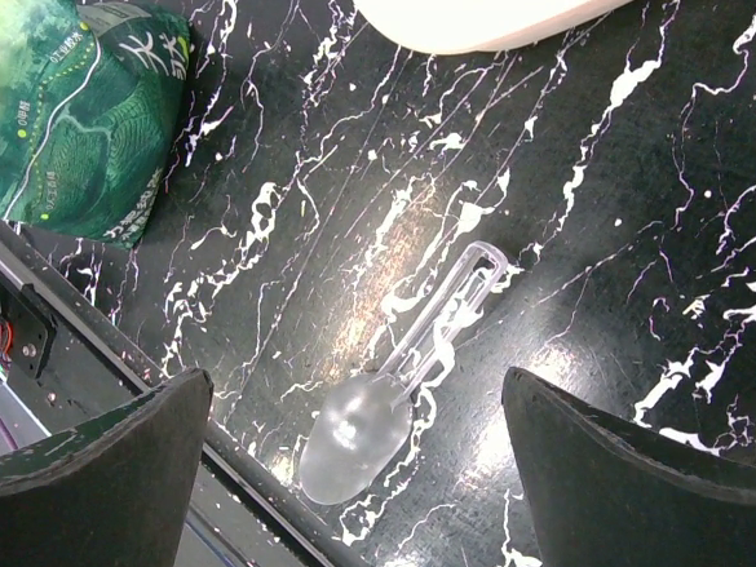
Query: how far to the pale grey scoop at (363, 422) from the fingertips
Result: around 173 millimeters
